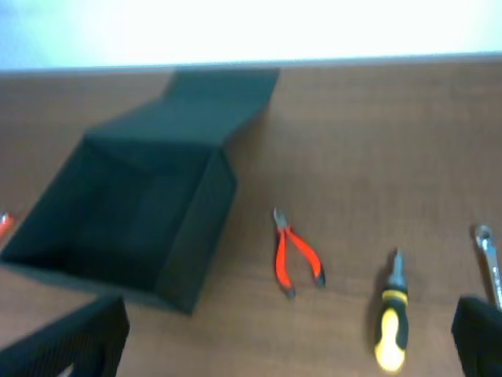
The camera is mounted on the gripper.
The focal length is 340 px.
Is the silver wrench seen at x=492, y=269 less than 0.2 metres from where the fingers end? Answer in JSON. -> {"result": false}
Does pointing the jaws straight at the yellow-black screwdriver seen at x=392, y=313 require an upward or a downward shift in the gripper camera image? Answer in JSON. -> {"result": "down"}
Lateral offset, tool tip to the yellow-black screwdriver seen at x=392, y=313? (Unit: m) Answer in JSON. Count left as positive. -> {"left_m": -0.095}
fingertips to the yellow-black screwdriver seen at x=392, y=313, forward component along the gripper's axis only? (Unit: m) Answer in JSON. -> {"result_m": 0.167}
